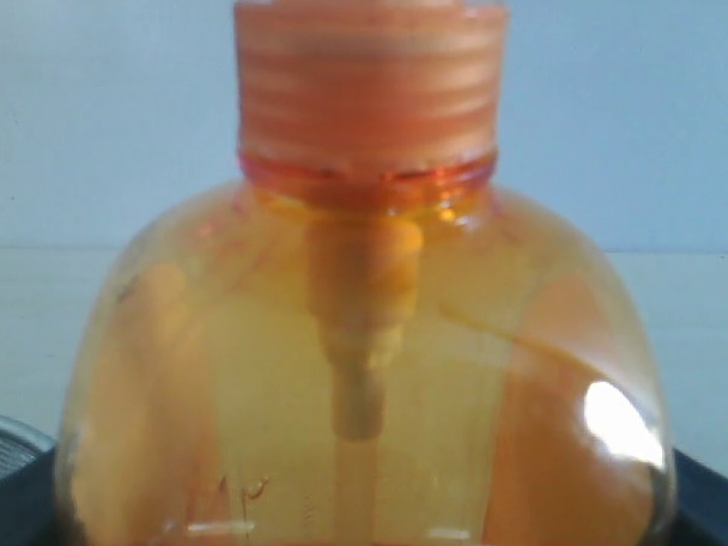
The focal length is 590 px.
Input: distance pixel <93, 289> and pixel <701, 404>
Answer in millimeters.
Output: I'd say 424 mm.
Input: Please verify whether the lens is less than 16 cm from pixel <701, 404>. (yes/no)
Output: No
